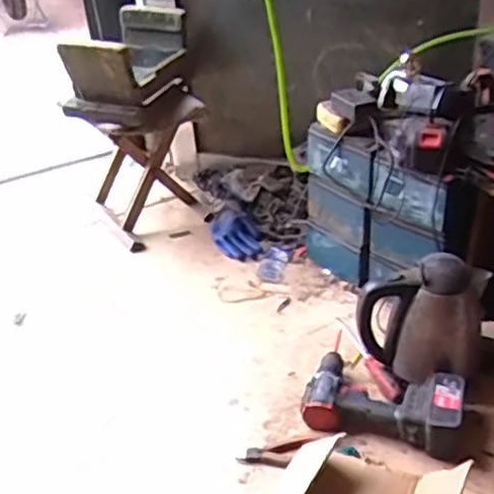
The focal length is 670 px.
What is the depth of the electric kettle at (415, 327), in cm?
108.5
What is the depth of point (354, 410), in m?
1.02
